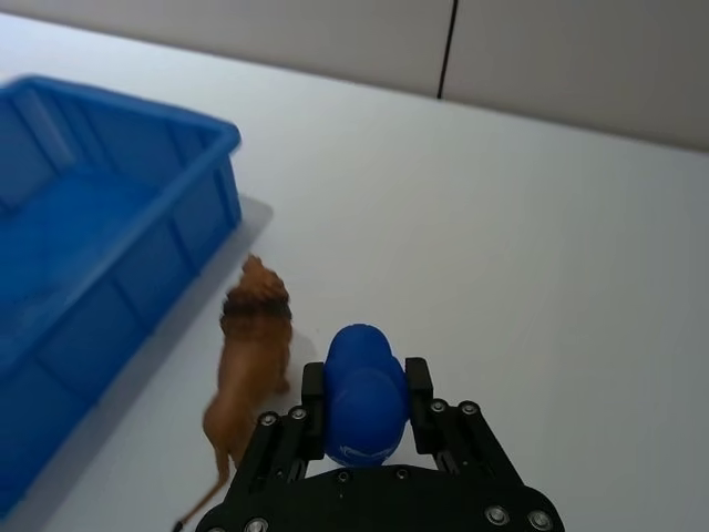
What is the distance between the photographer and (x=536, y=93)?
40.4 centimetres

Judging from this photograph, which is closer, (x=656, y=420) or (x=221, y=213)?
(x=656, y=420)

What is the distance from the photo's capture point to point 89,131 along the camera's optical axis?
1.019 feet

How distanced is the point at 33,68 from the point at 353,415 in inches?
20.24

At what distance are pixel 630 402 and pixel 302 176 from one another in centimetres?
26.9

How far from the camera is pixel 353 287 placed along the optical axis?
286 mm

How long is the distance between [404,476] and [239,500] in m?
0.043

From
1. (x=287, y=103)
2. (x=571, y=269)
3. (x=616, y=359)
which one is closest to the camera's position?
(x=616, y=359)

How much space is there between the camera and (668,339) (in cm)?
26.6

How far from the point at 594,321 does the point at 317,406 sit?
0.665ft

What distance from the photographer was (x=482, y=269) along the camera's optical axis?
0.977 ft

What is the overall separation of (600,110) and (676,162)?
3.04 inches

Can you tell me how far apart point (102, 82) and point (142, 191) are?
0.188m

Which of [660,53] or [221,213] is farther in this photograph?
[660,53]

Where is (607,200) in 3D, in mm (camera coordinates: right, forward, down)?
(202, 342, -53)

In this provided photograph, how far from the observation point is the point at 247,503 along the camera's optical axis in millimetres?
106

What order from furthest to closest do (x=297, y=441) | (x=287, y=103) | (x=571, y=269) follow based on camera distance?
(x=287, y=103) > (x=571, y=269) > (x=297, y=441)

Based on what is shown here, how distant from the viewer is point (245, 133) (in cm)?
38.6

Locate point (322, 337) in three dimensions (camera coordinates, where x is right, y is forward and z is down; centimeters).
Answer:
(-1.8, 26.2, 4.3)

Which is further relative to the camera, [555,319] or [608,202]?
[608,202]

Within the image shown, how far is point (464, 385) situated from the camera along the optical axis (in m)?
0.245

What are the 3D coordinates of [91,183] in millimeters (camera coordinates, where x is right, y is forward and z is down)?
(-202, 335, -64)

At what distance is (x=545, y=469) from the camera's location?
0.217 m
